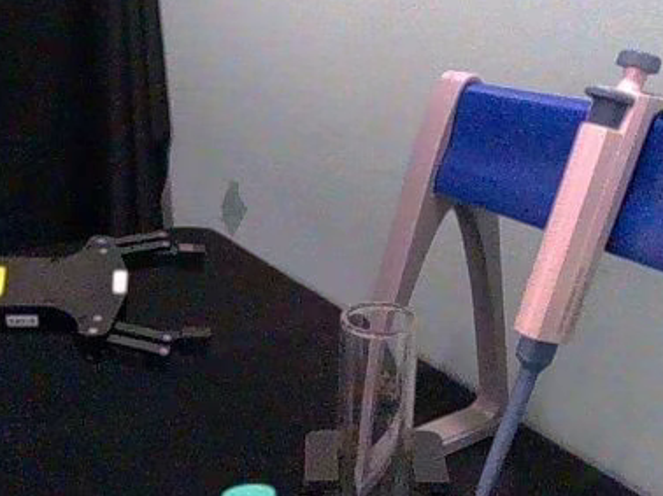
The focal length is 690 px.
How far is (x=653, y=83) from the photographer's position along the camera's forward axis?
414 millimetres

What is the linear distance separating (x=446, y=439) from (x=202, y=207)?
0.587 m

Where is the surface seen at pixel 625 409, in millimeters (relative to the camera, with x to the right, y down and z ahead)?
(201, 110, 470)

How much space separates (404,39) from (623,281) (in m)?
0.273

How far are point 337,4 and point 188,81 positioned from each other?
1.181ft

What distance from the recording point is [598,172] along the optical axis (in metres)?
0.297

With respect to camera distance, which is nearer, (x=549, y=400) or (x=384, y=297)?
(x=384, y=297)

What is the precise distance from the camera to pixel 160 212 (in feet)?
3.540

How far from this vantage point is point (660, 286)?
1.426ft

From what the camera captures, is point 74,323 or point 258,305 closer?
point 74,323

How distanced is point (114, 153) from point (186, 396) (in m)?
0.557

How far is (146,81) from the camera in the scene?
3.278 feet

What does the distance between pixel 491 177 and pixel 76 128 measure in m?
0.789

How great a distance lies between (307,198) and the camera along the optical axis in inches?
29.76

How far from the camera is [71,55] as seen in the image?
97.1 cm

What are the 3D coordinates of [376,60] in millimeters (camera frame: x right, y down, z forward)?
(41, -169, 619)

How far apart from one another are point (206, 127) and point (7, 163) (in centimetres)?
29.1

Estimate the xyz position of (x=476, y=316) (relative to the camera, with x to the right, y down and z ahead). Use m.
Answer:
(0.106, 0.050, 0.507)

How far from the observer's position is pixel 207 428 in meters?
0.521

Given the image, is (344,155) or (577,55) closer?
(577,55)

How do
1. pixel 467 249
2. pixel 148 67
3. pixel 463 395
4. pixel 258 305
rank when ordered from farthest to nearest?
pixel 148 67
pixel 258 305
pixel 463 395
pixel 467 249

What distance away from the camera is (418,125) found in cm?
59.1

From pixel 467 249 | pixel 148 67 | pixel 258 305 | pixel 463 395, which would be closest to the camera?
pixel 467 249
